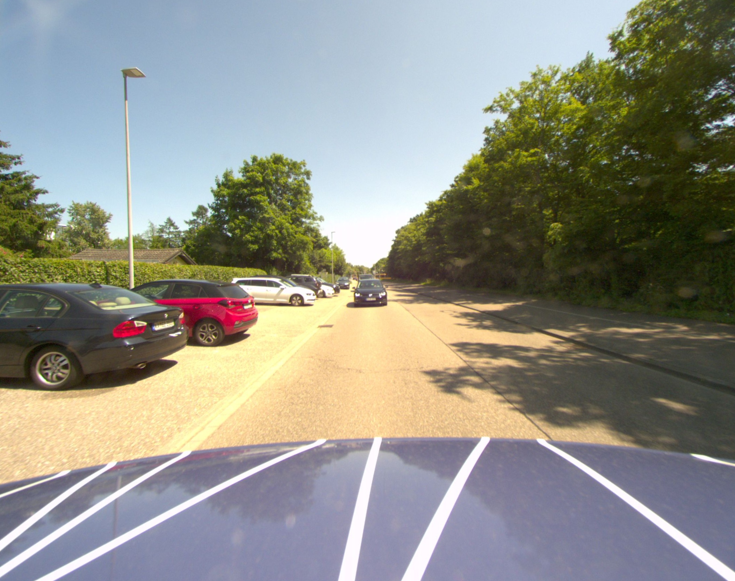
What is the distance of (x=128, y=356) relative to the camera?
456cm

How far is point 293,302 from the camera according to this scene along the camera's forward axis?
16783mm

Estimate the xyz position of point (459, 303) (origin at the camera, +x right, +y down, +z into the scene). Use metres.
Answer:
(5.10, 0.68, 17.41)

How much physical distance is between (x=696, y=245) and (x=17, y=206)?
3522 cm

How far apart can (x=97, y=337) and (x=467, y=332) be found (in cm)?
760

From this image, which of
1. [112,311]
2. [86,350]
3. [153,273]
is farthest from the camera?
[153,273]

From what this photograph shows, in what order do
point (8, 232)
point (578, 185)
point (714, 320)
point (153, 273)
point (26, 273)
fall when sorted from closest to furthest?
point (714, 320) → point (26, 273) → point (153, 273) → point (578, 185) → point (8, 232)

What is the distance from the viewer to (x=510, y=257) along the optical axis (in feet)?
78.3

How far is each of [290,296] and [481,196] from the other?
15.8 metres

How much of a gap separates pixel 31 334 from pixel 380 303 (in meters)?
14.0

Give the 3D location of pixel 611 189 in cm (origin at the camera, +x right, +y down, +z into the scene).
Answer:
(930, -384, 1162)

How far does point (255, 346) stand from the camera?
26.4 feet

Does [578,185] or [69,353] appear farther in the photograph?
[578,185]

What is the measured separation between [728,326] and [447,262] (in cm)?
4125

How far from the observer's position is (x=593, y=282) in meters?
14.5

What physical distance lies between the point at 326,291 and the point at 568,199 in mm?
17238

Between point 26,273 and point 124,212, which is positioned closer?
point 26,273

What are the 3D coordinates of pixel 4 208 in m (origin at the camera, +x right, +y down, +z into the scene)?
(-22.85, -5.20, 20.72)

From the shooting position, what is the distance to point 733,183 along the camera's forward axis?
864 centimetres

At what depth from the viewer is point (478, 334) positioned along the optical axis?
8.29 metres

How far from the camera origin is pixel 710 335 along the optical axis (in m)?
6.84

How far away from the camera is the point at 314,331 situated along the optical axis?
10466 mm

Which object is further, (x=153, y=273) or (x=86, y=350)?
(x=153, y=273)
